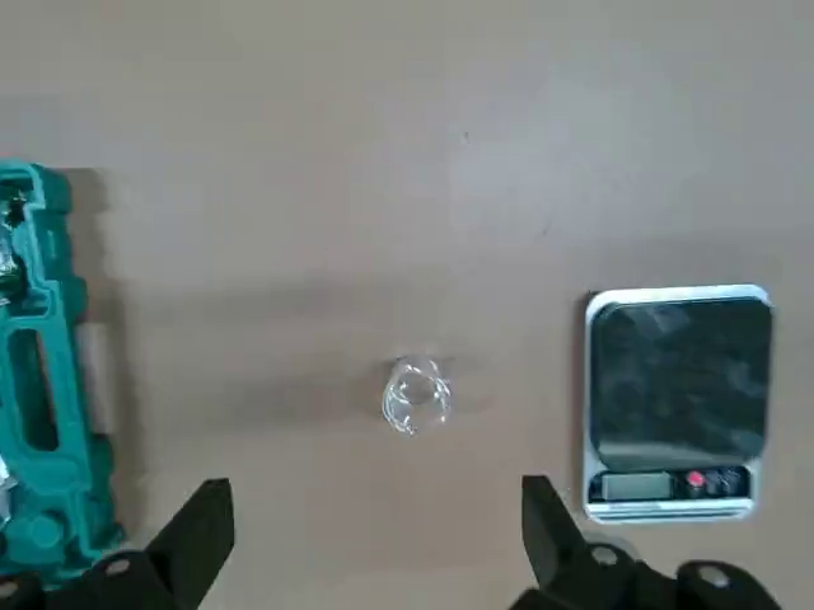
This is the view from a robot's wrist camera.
(1) Would a gripper entering from the right border of the photo reach the scale located at (677,400) sooner than one entering from the left border?
Solution: Yes
(2) If the scale located at (677,400) were slid straight up to the top edge of the photo, would it still be in the right half?
Solution: Yes
